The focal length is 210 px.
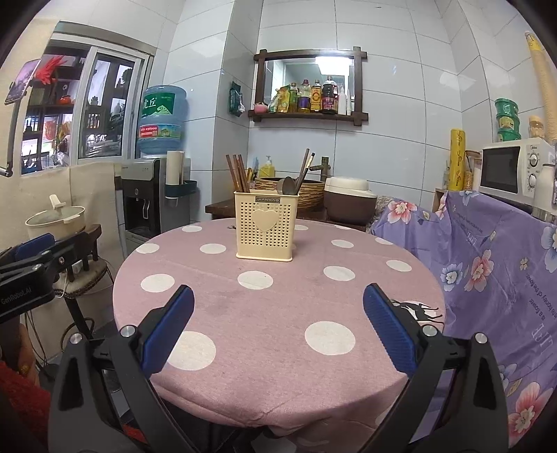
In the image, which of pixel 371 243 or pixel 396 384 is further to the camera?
pixel 371 243

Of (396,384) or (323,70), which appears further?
(323,70)

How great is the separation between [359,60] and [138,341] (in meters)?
1.557

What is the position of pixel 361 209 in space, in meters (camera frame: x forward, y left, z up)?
(0.826, -0.341, 0.063)

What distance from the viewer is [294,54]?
43.43 inches

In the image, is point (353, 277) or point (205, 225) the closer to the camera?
point (353, 277)

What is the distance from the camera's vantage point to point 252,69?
1.233m

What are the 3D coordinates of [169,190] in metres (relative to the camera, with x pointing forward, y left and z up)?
(0.944, 0.535, 0.169)

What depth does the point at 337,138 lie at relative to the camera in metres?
1.226

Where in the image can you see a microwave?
(512, 171)

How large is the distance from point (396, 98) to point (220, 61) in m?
1.090

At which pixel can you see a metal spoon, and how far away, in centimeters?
[287,185], 49.3 centimeters

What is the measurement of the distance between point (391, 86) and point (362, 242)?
110.2 cm

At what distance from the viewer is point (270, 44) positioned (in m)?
1.167

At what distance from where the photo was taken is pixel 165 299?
1.024 feet

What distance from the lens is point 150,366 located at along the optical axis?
57 millimetres

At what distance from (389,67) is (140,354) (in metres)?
1.614

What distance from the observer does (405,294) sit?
357 mm

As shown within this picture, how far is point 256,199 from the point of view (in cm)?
45.8

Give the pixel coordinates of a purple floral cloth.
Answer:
(487,265)
